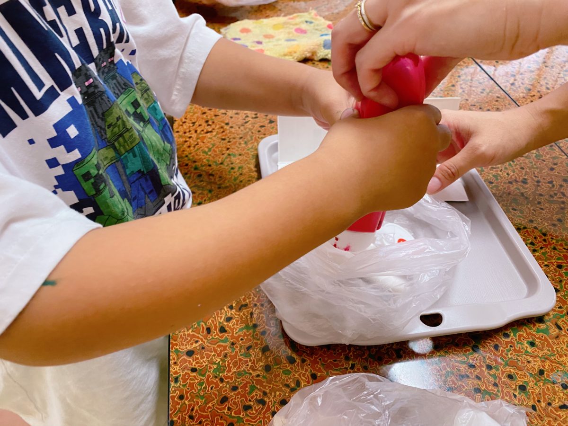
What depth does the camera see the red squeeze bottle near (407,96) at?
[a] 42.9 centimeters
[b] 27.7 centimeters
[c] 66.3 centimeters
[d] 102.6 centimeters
[a] 42.9 centimeters
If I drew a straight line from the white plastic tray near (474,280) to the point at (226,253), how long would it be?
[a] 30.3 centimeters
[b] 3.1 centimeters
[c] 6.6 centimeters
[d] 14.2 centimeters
[a] 30.3 centimeters
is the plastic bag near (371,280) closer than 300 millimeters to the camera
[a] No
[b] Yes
[a] No
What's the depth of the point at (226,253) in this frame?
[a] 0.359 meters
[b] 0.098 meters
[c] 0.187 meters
[a] 0.359 meters
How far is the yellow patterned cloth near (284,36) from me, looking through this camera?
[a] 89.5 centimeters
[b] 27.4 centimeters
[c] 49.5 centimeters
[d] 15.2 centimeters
[a] 89.5 centimeters
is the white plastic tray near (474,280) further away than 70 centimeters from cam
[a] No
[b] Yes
[a] No
